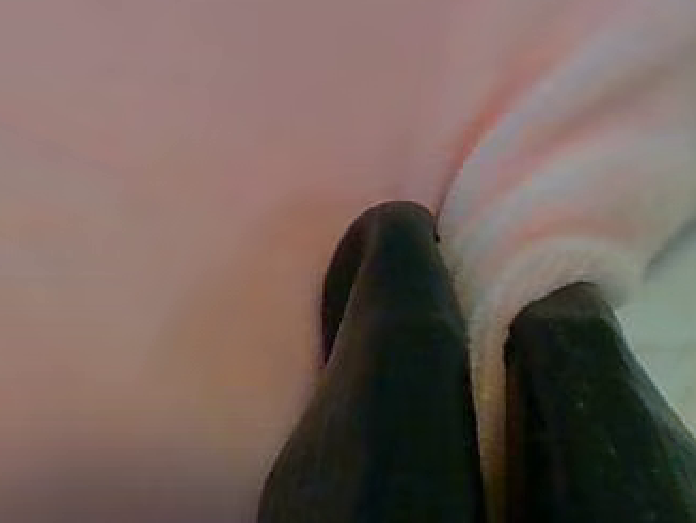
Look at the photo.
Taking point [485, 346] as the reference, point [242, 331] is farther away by 2.2 cm.
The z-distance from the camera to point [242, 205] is 10.6 cm.
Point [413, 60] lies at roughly 11.5 cm from the camera.
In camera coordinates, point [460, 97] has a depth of 11.2 cm.
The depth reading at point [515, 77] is 11.1 cm.
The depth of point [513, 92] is 10.9 cm.
